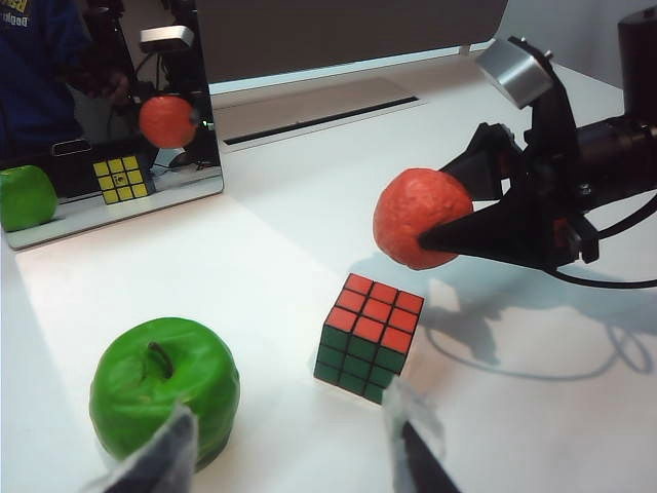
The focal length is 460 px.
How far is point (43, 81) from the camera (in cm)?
35.9
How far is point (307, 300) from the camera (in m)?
0.393
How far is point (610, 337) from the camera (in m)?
0.414
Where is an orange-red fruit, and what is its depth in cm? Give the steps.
Position in the image: (423, 199)
Edges: (404, 263), (437, 171)
Apparent size = sqrt((437 - 404)**2 + (263 - 171)**2) = 98 px
Actual size ~ 7.0 cm
Depth = focal length * actual size / apparent size = 460 * 7.0 / 98 = 32.9 cm
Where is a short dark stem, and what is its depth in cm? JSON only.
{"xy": [154, 346], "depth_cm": 24.3}
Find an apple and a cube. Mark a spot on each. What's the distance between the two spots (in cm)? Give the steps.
Apple: at (167, 362), depth ~ 25.0 cm
Cube: at (371, 324), depth ~ 30.5 cm
Difference across the image ~ 11.3 cm
Depth difference = 30.5 - 25.0 = 5.5 cm
Distance = sqrt(difference across the image**2 + depth difference**2) = sqrt(11.3**2 + 5.5**2) = 12.6 cm
